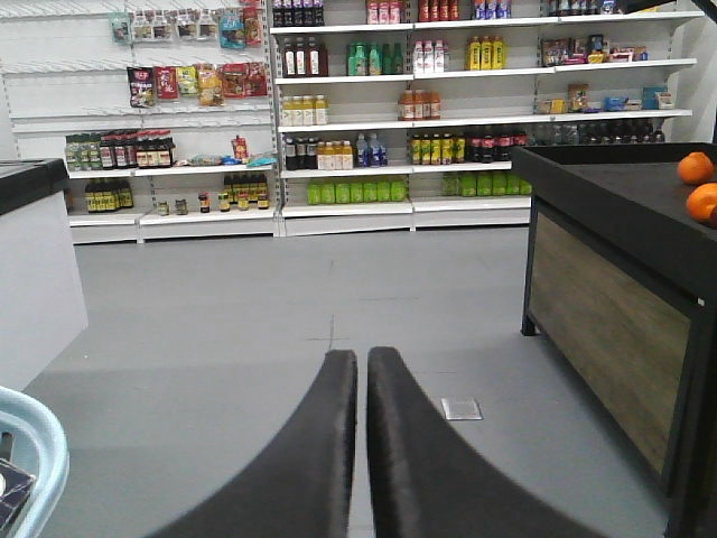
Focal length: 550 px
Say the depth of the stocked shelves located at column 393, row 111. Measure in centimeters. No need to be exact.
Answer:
391 cm.
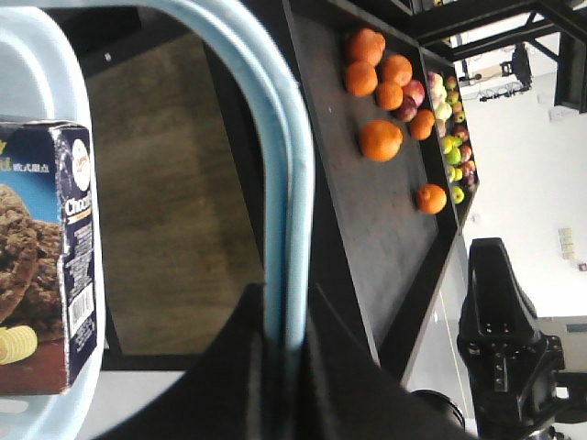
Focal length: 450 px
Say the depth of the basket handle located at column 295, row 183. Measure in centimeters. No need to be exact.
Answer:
9 cm.
